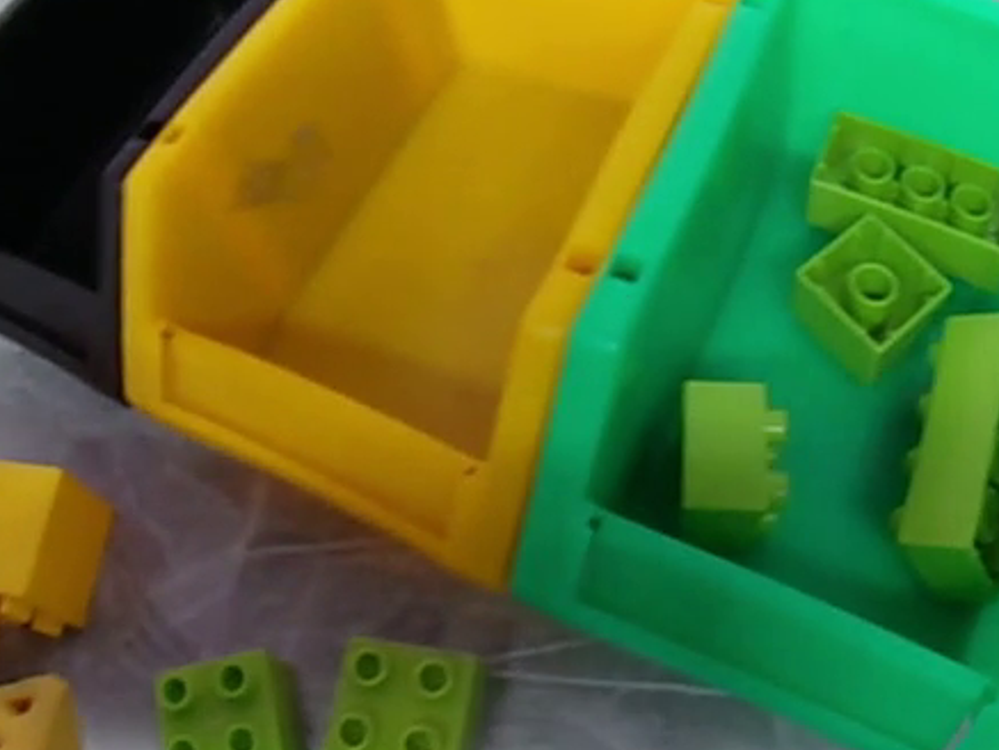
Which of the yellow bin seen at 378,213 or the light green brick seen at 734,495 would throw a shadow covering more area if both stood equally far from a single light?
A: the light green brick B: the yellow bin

B

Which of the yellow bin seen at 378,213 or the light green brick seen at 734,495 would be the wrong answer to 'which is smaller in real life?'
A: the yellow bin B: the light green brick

A

